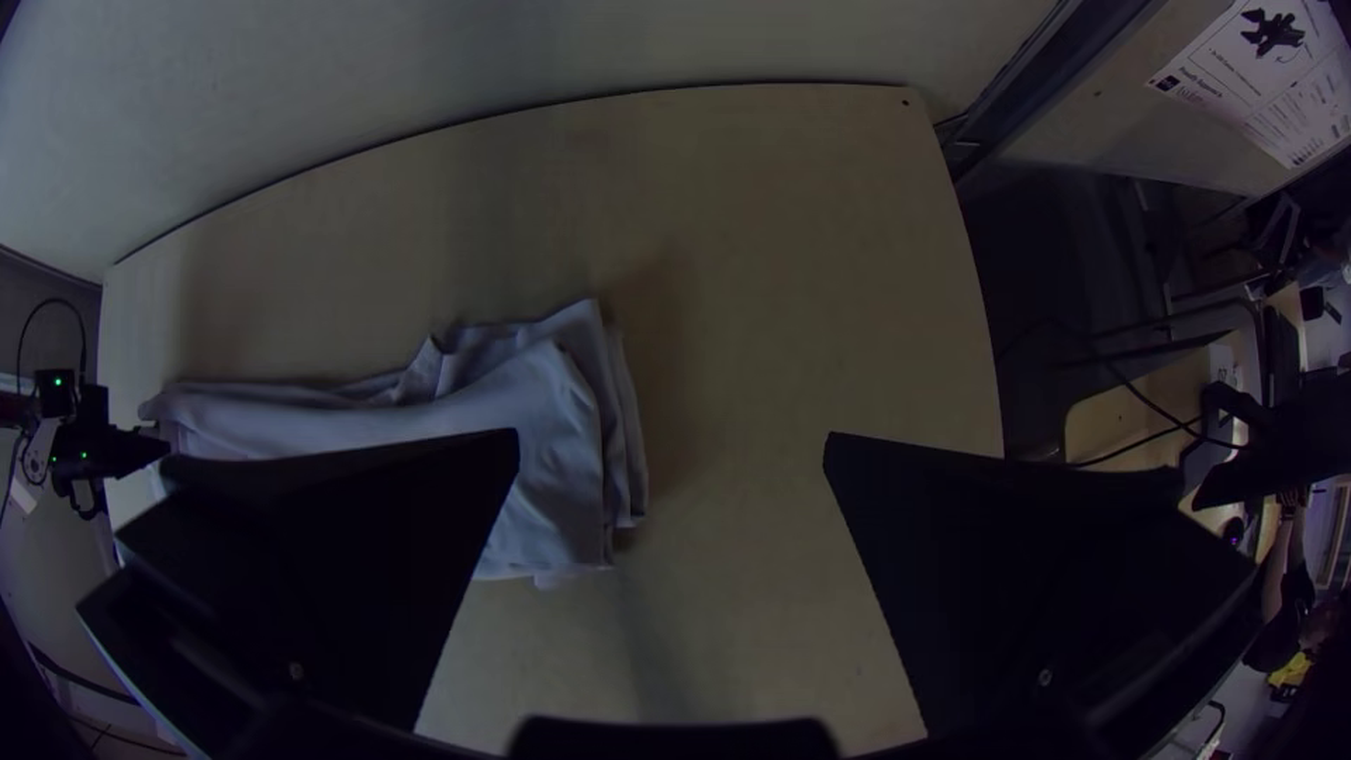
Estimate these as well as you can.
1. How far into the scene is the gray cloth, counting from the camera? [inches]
11.4 in
